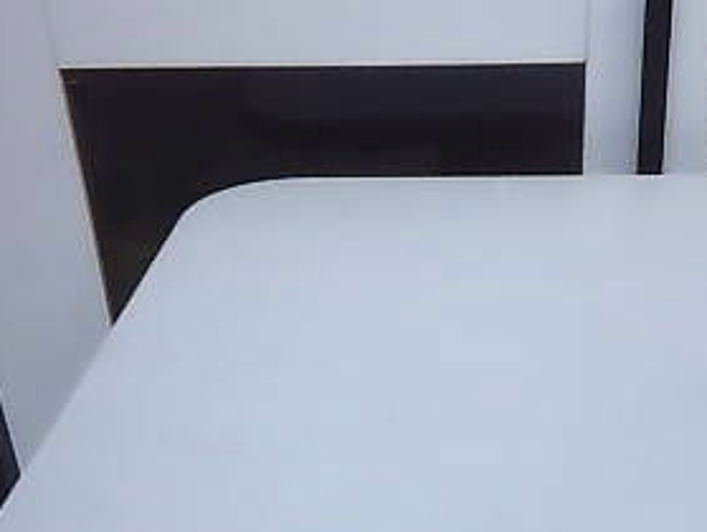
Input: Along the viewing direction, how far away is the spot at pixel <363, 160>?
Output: 60.6 centimetres
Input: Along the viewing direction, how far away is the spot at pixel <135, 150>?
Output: 61.4 centimetres
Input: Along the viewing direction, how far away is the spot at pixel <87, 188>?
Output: 62.6 centimetres
